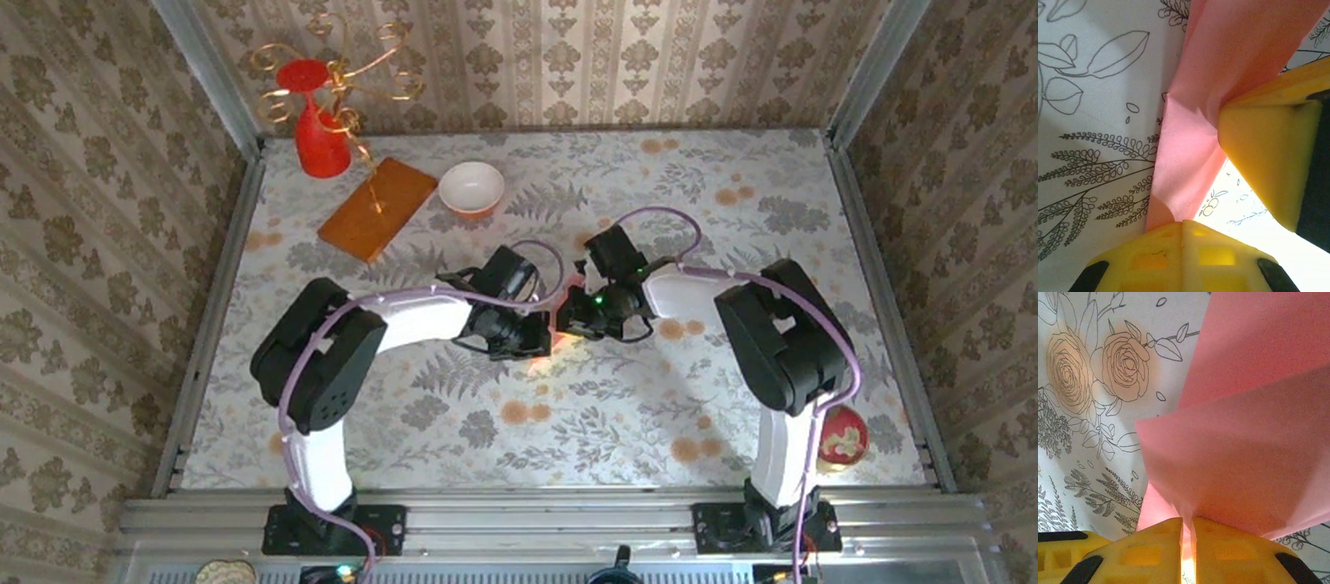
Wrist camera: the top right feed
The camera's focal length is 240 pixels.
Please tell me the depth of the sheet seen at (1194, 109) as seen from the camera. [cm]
8.2 centimetres
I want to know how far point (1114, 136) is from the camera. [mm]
71 millimetres
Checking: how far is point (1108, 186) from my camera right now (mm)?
74 millimetres
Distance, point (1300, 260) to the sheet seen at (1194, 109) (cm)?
14.1 centimetres
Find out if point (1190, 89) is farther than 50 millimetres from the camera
Yes
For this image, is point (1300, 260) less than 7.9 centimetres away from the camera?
No
